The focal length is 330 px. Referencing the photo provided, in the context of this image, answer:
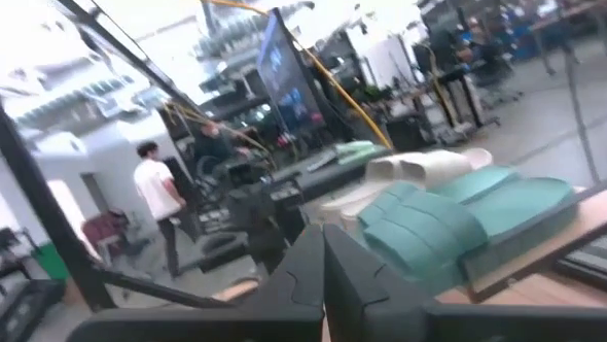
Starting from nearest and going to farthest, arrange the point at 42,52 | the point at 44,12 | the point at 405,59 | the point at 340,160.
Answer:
the point at 340,160, the point at 44,12, the point at 42,52, the point at 405,59

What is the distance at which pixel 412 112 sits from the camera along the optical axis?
214.68 inches

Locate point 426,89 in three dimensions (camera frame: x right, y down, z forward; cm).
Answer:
(185.0, -123.0, 509.9)

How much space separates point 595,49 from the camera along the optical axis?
15.707ft

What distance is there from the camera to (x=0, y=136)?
610 millimetres

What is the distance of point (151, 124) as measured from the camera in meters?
5.082

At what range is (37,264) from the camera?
4.619 meters

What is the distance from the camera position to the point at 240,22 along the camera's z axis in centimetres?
483.0

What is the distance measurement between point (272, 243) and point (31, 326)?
0.592m

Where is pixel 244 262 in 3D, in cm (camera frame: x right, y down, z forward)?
(-19.8, 30.4, 109.8)

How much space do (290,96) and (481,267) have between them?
3.352 feet

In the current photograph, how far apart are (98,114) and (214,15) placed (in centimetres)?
228.5

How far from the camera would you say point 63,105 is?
15.622 ft

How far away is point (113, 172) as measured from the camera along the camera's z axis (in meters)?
4.903

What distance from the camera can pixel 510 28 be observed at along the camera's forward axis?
200.01 inches

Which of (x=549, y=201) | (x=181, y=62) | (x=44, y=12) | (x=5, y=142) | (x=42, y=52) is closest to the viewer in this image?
(x=549, y=201)

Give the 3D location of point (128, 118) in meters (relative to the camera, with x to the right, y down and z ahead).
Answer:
(-2.692, -0.796, 5.012)

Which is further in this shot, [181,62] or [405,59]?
[405,59]

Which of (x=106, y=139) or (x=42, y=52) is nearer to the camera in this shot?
(x=42, y=52)

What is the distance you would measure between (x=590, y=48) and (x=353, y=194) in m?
6.017

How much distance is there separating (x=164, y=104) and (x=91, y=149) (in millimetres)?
1264

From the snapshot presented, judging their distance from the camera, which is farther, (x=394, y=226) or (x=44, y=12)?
(x=44, y=12)

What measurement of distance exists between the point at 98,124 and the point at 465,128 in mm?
5320
